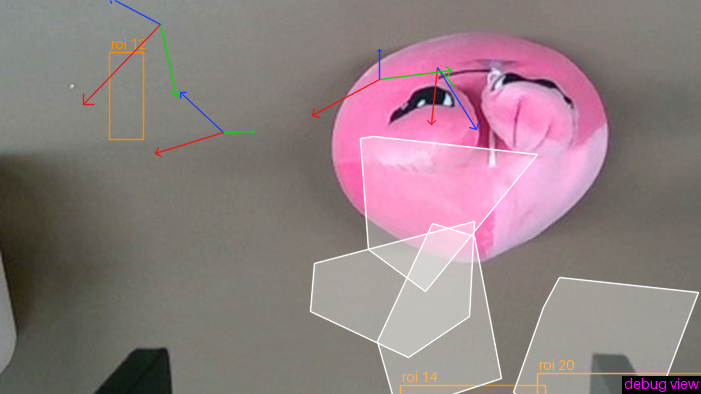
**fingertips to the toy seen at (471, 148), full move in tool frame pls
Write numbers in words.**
Right: three centimetres, up: two centimetres and forward: twenty-two centimetres.

